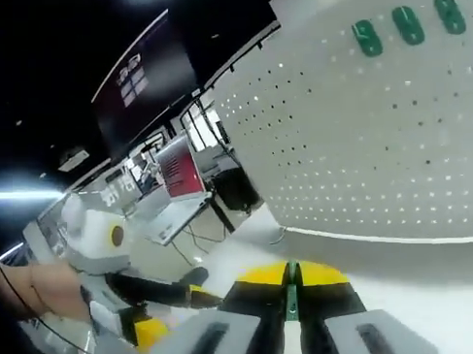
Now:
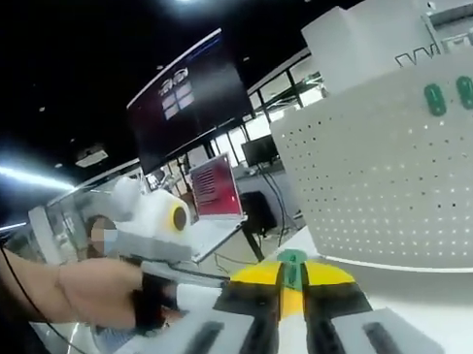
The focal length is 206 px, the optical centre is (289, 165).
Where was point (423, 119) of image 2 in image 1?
[358, 62]
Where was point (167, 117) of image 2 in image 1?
[126, 105]
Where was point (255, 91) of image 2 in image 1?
[228, 68]
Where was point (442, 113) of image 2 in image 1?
[378, 53]
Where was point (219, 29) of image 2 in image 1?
[167, 10]
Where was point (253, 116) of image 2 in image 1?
[202, 90]
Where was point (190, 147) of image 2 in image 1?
[150, 131]
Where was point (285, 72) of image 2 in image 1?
[256, 45]
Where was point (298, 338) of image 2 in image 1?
hidden
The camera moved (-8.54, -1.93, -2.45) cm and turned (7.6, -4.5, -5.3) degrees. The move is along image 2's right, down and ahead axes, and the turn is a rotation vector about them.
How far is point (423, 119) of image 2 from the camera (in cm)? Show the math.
In image 1: (358, 62)
Lens distortion: too large to triangulate
Depth ≈ 24.1 cm
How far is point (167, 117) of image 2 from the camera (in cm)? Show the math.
In image 1: (126, 105)
Lens distortion: too large to triangulate
Depth ≈ 67.0 cm
